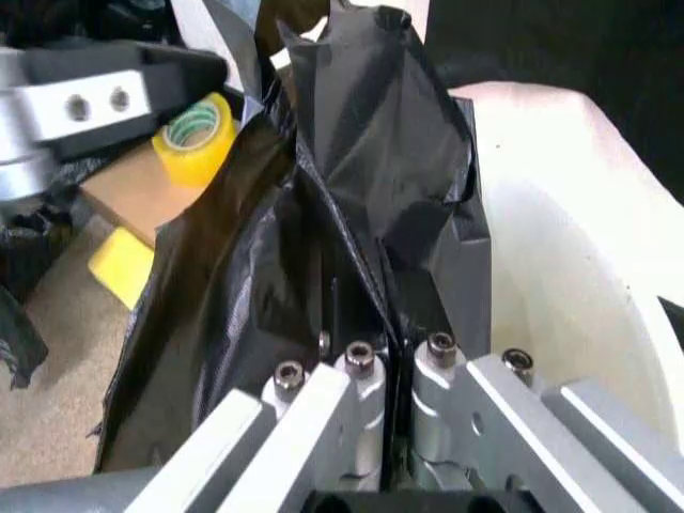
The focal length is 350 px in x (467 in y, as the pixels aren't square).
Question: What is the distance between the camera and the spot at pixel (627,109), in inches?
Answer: I'd estimate 11.5 in.

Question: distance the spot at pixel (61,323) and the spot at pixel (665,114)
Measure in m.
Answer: About 0.710 m.

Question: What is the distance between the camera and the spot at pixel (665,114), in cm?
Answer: About 26.5 cm.

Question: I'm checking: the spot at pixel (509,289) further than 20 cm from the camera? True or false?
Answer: True

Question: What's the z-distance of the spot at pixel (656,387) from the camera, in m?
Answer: The depth is 0.177 m.

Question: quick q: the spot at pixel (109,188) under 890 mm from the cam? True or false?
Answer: True

